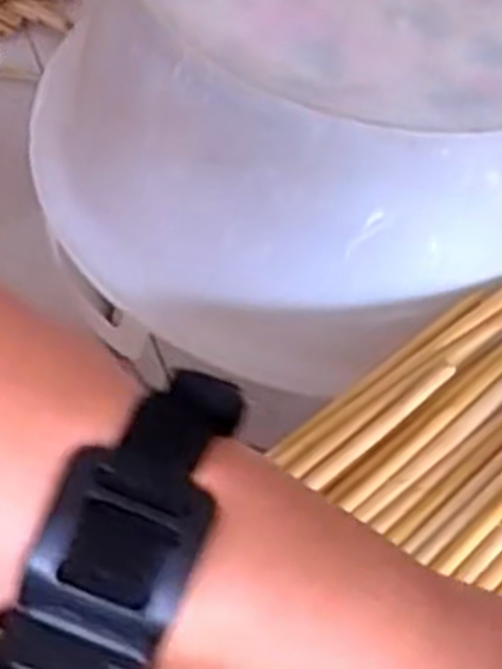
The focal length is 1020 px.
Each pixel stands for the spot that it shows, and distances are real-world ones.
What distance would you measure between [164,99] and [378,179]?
0.14 metres

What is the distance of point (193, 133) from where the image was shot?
1.898 feet

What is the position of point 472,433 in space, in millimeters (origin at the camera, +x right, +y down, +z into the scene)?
(113, 50, 520)

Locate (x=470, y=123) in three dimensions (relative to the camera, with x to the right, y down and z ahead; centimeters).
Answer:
(12.0, -11.6, 54.4)

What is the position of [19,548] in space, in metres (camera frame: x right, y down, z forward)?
(-0.051, 0.047, 0.237)

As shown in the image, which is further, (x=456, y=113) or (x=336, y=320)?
(x=336, y=320)

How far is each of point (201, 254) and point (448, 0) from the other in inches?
8.75

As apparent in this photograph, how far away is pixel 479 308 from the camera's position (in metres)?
0.57

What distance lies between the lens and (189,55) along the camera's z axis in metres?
0.55

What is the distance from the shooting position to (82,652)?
0.24 meters

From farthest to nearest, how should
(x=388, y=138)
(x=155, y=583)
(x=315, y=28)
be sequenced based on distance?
(x=315, y=28) → (x=388, y=138) → (x=155, y=583)

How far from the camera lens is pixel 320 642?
0.23 metres

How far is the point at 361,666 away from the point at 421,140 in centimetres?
35.7

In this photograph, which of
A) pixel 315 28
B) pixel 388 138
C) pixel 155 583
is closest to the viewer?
pixel 155 583

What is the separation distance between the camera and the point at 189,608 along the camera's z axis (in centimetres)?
23.8

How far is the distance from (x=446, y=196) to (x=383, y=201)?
0.114 ft

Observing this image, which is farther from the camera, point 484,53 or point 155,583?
point 484,53

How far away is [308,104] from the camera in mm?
543

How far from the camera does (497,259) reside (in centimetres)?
57.8

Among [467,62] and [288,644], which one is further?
[467,62]

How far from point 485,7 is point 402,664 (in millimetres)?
486

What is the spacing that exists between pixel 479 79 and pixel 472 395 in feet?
0.60

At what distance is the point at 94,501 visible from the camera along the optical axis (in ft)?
0.76
